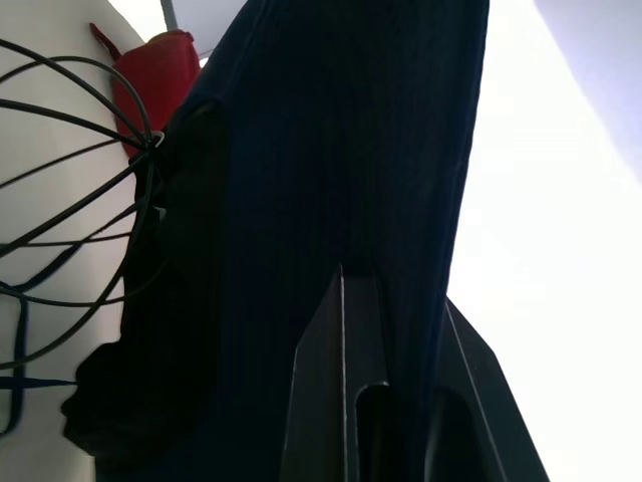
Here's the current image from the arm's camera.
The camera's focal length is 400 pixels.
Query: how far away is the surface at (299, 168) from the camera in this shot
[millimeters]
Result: 128 mm
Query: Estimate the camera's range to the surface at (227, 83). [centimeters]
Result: 14.2 cm
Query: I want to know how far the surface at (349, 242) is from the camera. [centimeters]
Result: 10.9 cm
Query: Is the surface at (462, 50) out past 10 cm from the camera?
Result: No
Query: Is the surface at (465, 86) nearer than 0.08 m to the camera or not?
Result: Yes
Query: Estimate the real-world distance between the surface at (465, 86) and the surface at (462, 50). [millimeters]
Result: 7 mm
